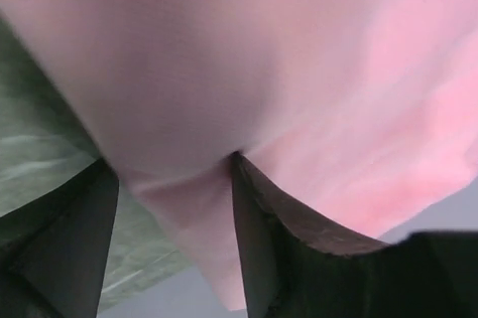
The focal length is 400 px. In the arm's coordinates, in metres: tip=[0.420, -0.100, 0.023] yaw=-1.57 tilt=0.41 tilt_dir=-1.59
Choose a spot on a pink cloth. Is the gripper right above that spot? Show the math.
Pink cloth: pixel (304, 22)
Spot straight below the gripper: (173, 162)
Gap right in the image ≈ 0.038 m
Gap up in the image ≈ 0.059 m
Image right, in the arm's axes = (cos(yaw), sin(yaw)) = (cos(-1.57), sin(-1.57)) = (0.001, -1.000)
Image up, in the arm's axes = (-sin(yaw), cos(yaw)) = (1.000, 0.001)
Move = gap right × image right + gap up × image up = 0.038 × (0.001, -1.000) + 0.059 × (1.000, 0.001) = (0.059, -0.038) m
New position = tip + move = (0.420, -0.100) + (0.059, -0.038) = (0.479, -0.138) m
Distance to move = √(0.059² + (-0.038)²) = 0.070 m
Lined up (within 0.02 m)? 0.070 ≥ 0.02, so no
